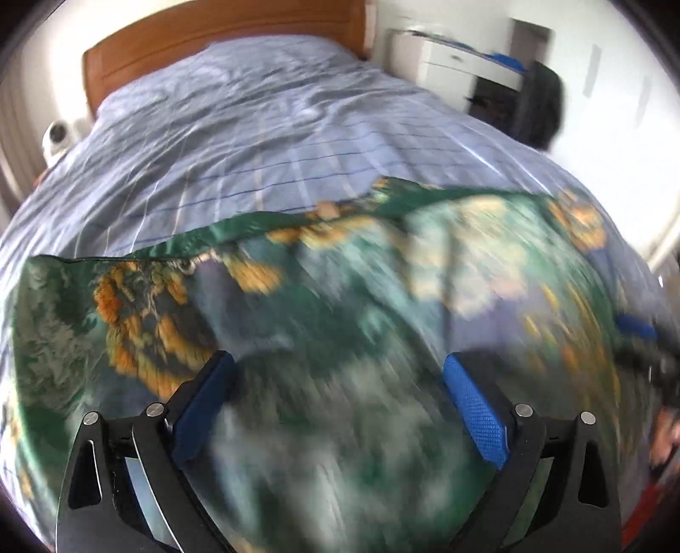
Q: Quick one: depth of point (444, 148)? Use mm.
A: 379 millimetres
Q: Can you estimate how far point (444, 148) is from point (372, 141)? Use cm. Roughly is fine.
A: 13 centimetres
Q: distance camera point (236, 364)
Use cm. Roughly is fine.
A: 11 centimetres
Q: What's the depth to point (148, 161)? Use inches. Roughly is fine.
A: 14 inches
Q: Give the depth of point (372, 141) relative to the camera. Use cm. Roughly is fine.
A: 37 centimetres
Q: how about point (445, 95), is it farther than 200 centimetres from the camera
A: no
